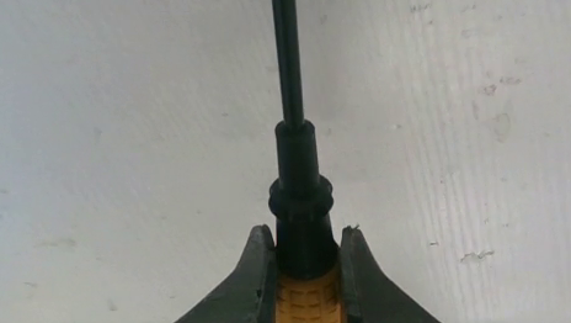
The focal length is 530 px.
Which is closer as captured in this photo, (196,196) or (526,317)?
(196,196)

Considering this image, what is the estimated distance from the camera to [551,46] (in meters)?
0.203

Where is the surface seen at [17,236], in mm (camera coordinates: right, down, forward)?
(-134, 38, 274)

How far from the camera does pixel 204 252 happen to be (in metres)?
0.273

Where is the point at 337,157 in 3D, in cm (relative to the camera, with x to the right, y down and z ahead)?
(2.4, -0.2, 23.7)

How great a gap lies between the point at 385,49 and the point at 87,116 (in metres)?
0.129

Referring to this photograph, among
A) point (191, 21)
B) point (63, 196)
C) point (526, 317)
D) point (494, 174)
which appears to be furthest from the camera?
point (526, 317)

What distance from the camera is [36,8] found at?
208 mm

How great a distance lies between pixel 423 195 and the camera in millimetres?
246

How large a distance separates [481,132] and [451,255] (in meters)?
0.072

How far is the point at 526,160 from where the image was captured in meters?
0.233

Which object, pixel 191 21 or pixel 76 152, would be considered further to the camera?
pixel 76 152

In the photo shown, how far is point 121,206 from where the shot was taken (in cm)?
26.0

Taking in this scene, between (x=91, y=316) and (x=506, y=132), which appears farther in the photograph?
(x=91, y=316)

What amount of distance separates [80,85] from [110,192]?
5.5 cm

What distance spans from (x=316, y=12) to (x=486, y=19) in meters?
0.065

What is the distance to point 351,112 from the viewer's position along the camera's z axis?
8.84 inches

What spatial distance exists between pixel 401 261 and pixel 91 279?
0.164 metres

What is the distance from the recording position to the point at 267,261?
0.358 feet

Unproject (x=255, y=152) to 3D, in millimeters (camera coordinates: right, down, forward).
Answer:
(-13, -4, 238)

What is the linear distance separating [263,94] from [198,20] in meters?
0.039

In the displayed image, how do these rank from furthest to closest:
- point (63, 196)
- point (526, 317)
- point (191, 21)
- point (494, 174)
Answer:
point (526, 317)
point (63, 196)
point (494, 174)
point (191, 21)

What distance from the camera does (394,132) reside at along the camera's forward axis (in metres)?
0.229
